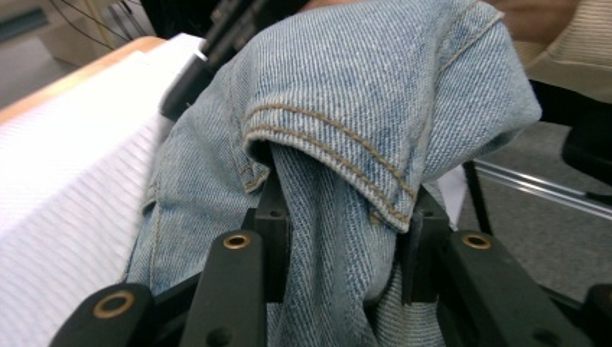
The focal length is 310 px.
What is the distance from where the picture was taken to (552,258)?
0.991 meters

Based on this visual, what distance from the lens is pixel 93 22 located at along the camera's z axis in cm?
133.4

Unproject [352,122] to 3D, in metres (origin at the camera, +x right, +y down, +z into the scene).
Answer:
(0.011, -0.012, 0.074)

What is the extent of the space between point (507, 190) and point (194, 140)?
4.331 ft

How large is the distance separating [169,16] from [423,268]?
59.81 inches

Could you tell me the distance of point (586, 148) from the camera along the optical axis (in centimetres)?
26.9

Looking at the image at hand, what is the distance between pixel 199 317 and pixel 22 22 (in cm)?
160.0

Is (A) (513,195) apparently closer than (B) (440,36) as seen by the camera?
No

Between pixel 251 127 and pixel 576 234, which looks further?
pixel 576 234

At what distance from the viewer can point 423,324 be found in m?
0.081

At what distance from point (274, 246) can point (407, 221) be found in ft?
0.109

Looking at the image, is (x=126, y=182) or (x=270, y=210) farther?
(x=126, y=182)

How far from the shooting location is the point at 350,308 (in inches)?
2.92

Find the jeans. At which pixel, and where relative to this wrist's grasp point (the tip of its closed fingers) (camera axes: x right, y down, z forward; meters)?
(347, 109), offset (0.000, -0.023, -0.039)

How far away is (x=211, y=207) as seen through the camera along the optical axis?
11.3 cm

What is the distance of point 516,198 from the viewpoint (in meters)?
1.148

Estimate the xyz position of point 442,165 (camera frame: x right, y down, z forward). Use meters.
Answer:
(0.037, -0.002, 0.084)

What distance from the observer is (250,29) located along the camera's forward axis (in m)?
0.167
